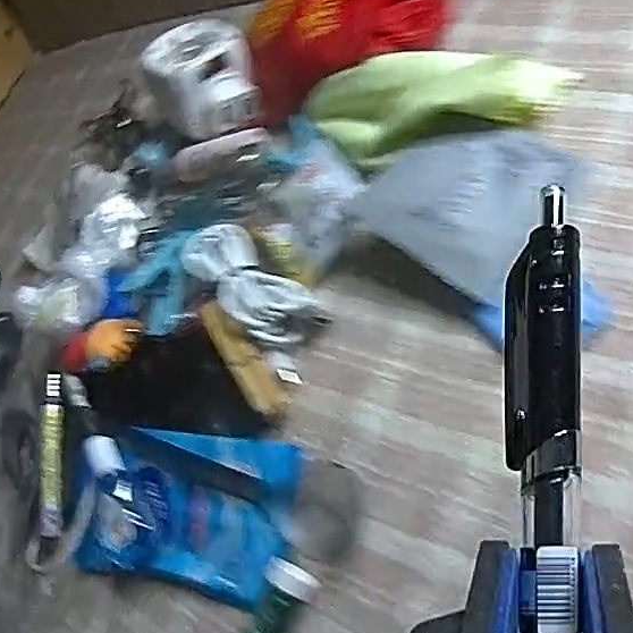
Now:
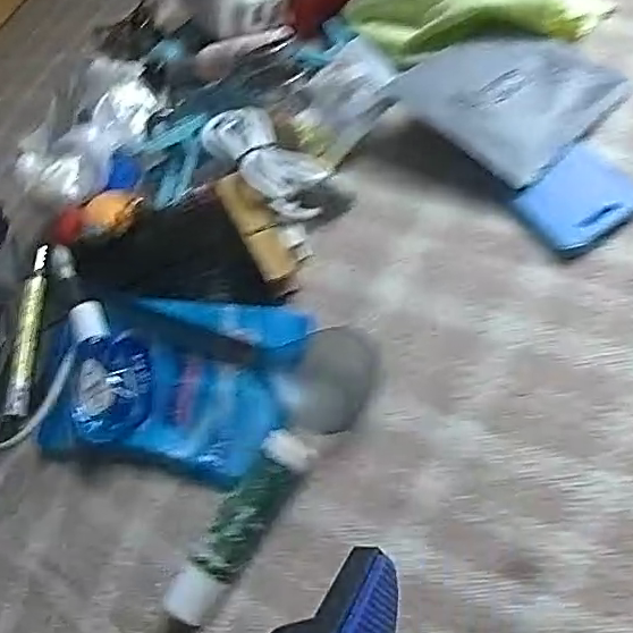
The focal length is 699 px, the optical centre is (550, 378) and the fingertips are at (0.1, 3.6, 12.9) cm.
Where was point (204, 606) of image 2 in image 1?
out of view
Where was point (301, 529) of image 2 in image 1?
out of view
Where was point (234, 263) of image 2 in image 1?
[225, 395]
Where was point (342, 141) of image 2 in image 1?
[316, 258]
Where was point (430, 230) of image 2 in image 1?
[406, 351]
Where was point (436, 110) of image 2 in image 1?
[396, 227]
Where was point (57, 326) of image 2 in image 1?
[77, 453]
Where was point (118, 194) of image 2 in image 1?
[115, 322]
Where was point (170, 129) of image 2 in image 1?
[156, 249]
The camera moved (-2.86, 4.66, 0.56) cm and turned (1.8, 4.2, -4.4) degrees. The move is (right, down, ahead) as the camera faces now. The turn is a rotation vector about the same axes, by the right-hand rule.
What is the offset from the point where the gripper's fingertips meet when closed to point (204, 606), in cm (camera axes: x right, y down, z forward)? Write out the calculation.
In image 1: out of view, so can't triangulate
Estimated depth: about 19.0 cm
Right of the camera: about -10.8 cm
Down from the camera: about 7.1 cm
Offset = (right, down, depth) - fingertips = (-10.8, 7.1, 19.0) - (0.1, 3.6, 12.9) = (-10.9, 3.5, 6.1) cm
Between the fingers? no
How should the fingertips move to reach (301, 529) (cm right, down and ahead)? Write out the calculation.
In image 1: out of view, so can't triangulate
Estimated depth: about 20.6 cm
Right of the camera: about -7.8 cm
Down from the camera: about 4.7 cm
Offset = (right, down, depth) - fingertips = (-7.8, 4.7, 20.6) - (0.1, 3.6, 12.9) = (-7.9, 1.1, 7.7) cm
Between the fingers? no
